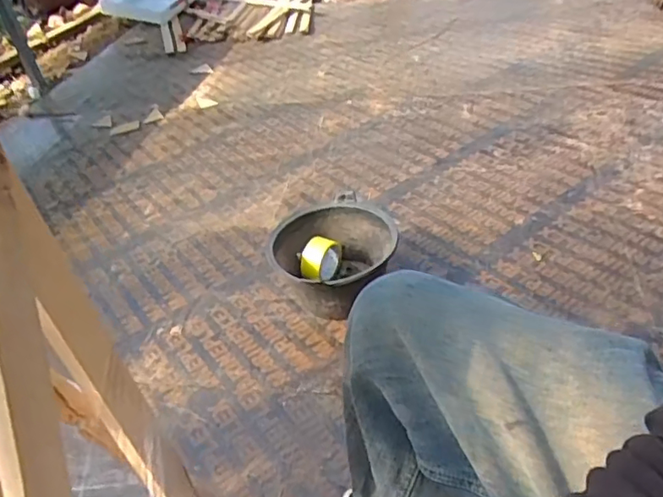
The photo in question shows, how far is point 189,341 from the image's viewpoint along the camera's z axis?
3.868 feet

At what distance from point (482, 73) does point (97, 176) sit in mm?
1331

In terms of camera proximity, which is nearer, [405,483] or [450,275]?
[405,483]

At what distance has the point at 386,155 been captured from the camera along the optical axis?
166.9 cm

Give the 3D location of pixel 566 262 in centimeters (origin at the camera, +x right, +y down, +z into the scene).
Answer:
(48.9, 2.9, 119.2)

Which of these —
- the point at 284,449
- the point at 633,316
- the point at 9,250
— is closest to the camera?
the point at 9,250

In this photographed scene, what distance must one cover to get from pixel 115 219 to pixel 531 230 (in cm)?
111.8

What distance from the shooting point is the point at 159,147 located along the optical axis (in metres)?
1.953

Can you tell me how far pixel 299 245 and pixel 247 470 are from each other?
487 millimetres

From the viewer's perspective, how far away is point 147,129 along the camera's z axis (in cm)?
210.9

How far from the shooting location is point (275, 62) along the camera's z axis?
2.446 metres

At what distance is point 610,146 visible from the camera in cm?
154.1

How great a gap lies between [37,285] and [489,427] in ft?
1.148

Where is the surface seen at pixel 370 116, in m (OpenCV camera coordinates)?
(0.128, -0.430, 1.859)

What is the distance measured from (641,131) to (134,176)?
149.5cm

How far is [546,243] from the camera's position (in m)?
1.242

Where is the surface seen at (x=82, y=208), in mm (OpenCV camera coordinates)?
(-739, -119, 1699)

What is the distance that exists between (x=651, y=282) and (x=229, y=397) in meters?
0.839

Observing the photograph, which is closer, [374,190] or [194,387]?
[194,387]

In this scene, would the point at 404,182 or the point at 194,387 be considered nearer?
the point at 194,387

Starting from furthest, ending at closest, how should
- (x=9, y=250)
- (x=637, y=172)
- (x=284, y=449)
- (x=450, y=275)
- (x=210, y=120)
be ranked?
(x=210, y=120)
(x=637, y=172)
(x=450, y=275)
(x=284, y=449)
(x=9, y=250)

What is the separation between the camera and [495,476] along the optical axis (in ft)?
1.433

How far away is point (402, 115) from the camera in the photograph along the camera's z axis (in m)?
1.825
